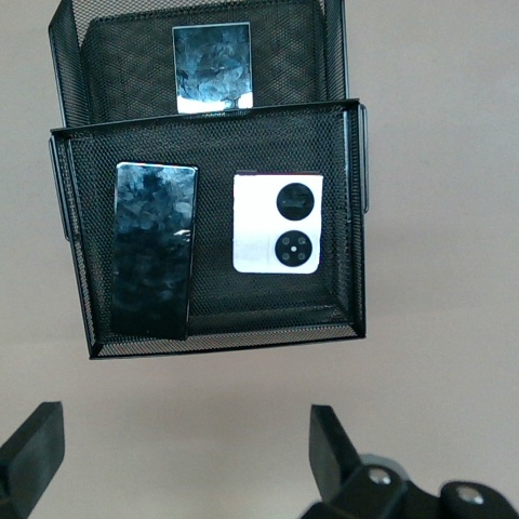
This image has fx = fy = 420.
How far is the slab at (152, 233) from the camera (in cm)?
38.1
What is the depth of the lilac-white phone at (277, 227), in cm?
35.7
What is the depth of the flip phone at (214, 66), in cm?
41.4
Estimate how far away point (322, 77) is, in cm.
46.5
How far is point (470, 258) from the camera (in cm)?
50.3
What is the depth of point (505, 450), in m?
0.551
